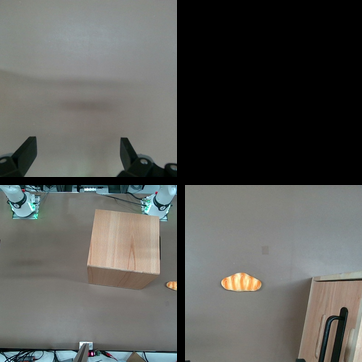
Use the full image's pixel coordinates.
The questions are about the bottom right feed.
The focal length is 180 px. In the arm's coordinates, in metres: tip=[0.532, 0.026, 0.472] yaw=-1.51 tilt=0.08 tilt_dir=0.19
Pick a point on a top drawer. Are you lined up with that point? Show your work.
Top drawer: pixel (354, 317)
Going straight down, the gripper lands at: (252, 300)
Offset right in the image ≈ 0.198 m
Offset up in the image ≈ -0.003 m
Image right, in the arm's axes = (cos(yaw), sin(yaw)) = (cos(-1.51), sin(-1.51)) = (0.061, -0.998)
Image up, in the arm's axes = (-sin(yaw), cos(yaw)) = (0.998, 0.061)
Move = offset right · image right + offset up · image up = 0.198 · (0.061, -0.998) + (-0.003) · (0.998, 0.061) = (0.009, -0.198) m
Goal = tip + move = (0.532, 0.026) + (0.009, -0.198) = (0.541, -0.172) m
Distance to move = √(0.009² + (-0.198)²) = 0.198 m
Lined up (within 0.02 m)? 0.198 ≥ 0.02, so no
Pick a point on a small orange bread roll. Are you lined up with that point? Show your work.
Small orange bread roll: pixel (241, 283)
Going straight down, the gripper lands at: (252, 300)
Offset right in the image ≈ -0.036 m
Offset up in the image ≈ 0.063 m
Image right, in the arm's axes = (cos(yaw), sin(yaw)) = (cos(-1.51), sin(-1.51)) = (0.061, -0.998)
Image up, in the arm's axes = (-sin(yaw), cos(yaw)) = (0.998, 0.061)
Move = offset right · image right + offset up · image up = -0.036 · (0.061, -0.998) + 0.063 · (0.998, 0.061) = (0.061, 0.040) m
Goal = tip + move = (0.532, 0.026) + (0.061, 0.040) = (0.593, 0.066) m
Distance to move = √(0.061² + 0.040²) = 0.073 m
Lined up (within 0.02 m)? 0.073 ≥ 0.02, so no
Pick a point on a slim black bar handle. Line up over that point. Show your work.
Slim black bar handle: pixel (338, 342)
Going straight down, the gripper lands at: (252, 300)
Offset right in the image ≈ 0.185 m
Offset up in the image ≈ -0.065 m
Image right, in the arm's axes = (cos(yaw), sin(yaw)) = (cos(-1.51), sin(-1.51)) = (0.061, -0.998)
Image up, in the arm's axes = (-sin(yaw), cos(yaw)) = (0.998, 0.061)
Move = offset right · image right + offset up · image up = 0.185 · (0.061, -0.998) + (-0.065) · (0.998, 0.061) = (-0.054, -0.189) m
Goal = tip + move = (0.532, 0.026) + (-0.054, -0.189) = (0.478, -0.163) m
Distance to move = √((-0.054)² + (-0.189)²) = 0.197 m
Lined up already (within 0.02 m)? 0.197 ≥ 0.02, so no
